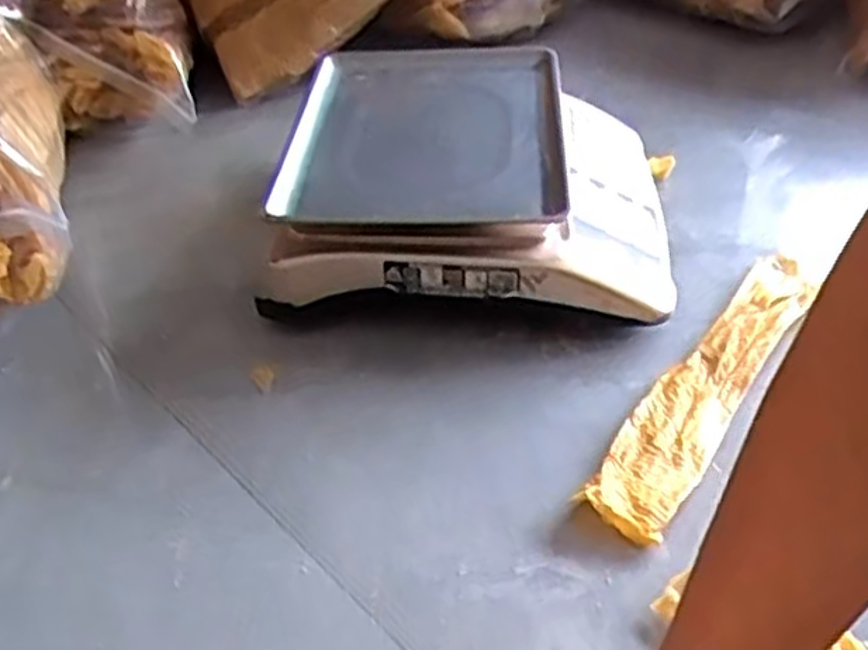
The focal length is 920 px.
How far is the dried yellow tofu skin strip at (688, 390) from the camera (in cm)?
70.9
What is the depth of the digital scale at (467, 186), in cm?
86.7
